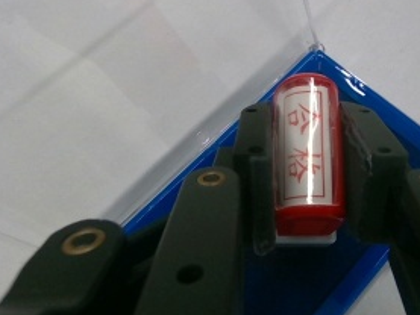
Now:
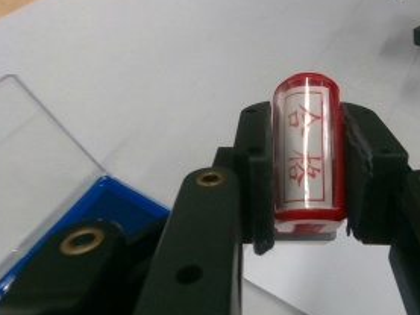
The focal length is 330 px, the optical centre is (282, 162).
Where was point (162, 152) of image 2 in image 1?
[387, 30]
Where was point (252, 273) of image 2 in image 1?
out of view
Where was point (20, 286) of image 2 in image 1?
on the gripper
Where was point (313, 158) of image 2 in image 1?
moved
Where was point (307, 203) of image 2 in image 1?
moved
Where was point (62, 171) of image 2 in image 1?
[248, 36]
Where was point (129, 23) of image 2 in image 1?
out of view
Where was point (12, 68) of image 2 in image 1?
out of view
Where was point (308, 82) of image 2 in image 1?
moved
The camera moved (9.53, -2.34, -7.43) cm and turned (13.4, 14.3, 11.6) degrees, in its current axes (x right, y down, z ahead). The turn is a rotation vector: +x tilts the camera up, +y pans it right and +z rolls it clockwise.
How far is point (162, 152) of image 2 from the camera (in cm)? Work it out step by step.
Match in image 1: (387, 30)
Lens distortion: small
Without the rotation = (387, 30) rotated by (-13.4, -14.3, -11.6) degrees = (280, 108)
Disparity in x = 280 - 162 = 118 px
Pixels from centre = 280 - 282 = -2 px
Depth = (focal length * move right - pixels from centre * move ahead) / disparity = (330 * 9.53 - (-2) * (-7.43)) / 118 = (3144.9 - 14.86) / 118 = 3130.04 / 118 = 26.5 cm
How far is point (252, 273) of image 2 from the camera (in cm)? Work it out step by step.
Match in image 1: out of view, so can't triangulate
Depth: about 21.9 cm
